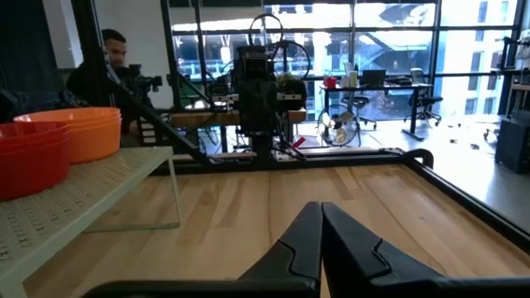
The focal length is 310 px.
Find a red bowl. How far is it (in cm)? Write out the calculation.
Location: (34, 167)
Edge pixels: (29, 148), (39, 190)
Size in the image = √((39 − 29)² + (190 − 148)²) = 43 px
Actual size ≈ 4.3 cm
Distance from the camera = focal length × actual size / size in the image = 310 × 4.3 / 43 = 31.0 cm
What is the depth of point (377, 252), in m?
0.07
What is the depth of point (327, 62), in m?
4.63
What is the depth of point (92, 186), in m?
0.32
